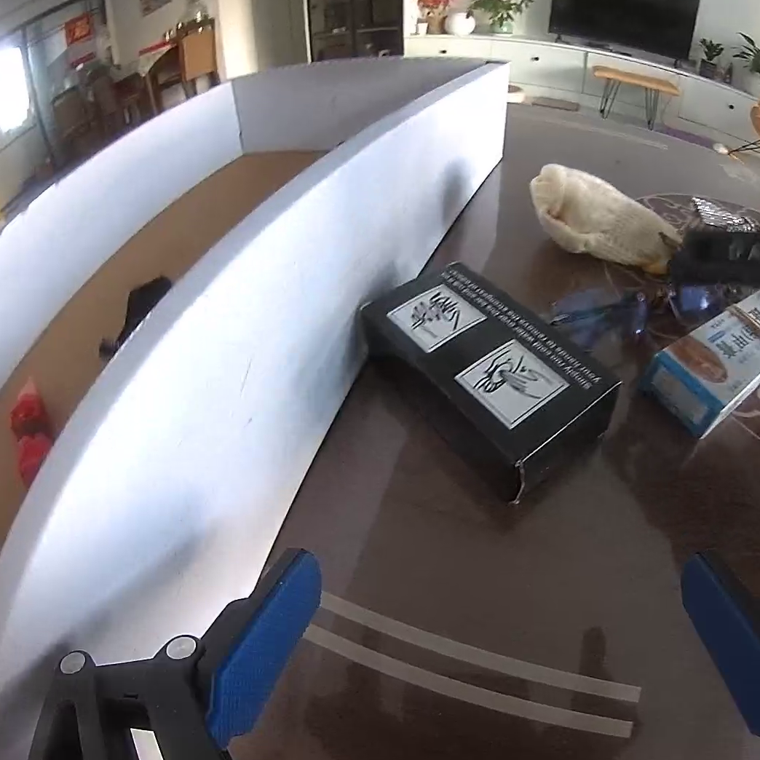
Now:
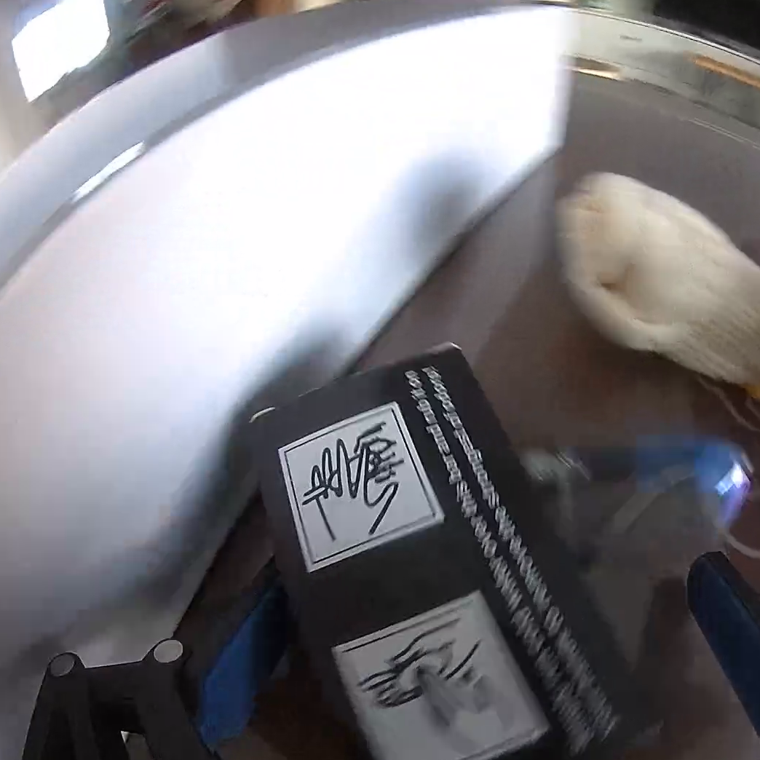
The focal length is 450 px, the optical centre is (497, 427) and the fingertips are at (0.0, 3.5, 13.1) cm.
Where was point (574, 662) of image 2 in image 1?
[568, 358]
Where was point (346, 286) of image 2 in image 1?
[413, 234]
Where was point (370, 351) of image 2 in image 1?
[420, 274]
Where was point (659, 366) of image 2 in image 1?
[590, 263]
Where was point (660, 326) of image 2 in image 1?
[587, 234]
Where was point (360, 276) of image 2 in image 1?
[418, 229]
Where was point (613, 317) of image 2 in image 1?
[562, 232]
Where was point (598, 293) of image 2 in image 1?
[552, 220]
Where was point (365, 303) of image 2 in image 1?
[419, 248]
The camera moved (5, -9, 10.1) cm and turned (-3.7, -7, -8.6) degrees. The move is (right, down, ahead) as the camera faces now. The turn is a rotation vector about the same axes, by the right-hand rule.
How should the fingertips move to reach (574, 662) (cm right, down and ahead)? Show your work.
In image 1: (568, 358)
Lens distortion: too large to triangulate
Estimated depth ≈ 8.1 cm
Right of the camera ≈ 1.5 cm
Down from the camera ≈ 4.7 cm
Offset = (right, down, depth) - fingertips = (1.5, 4.7, 8.1) - (0.0, 3.5, 13.1) = (1.5, 1.2, -5.0) cm
Between the fingers? no
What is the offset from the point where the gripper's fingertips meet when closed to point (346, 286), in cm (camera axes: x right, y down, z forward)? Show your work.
In image 1: (413, 234)
Lens distortion: large, but it mostly cancels out here
Corrected for the turn = (413, 234) rotated by (3.7, 7, 8.6) degrees = (499, 195)
Parallax in x = 499 - 346 = 153 px
Pixels from centre = 499 - 497 = 2 px
Depth = (focal length · move right - pixels from centre · move ahead) / parallax = (450 · 5 - 2 · 10.1) / 153 = (2250 - 20.2) / 153 = 2229.8 / 153 = 14.6 cm
Right of the camera ≈ -5.3 cm
Down from the camera ≈ -4.9 cm
Offset = (right, down, depth) - fingertips = (-5.3, -4.9, 14.6) - (0.0, 3.5, 13.1) = (-5.3, -8.4, 1.5) cm
Between the fingers? no
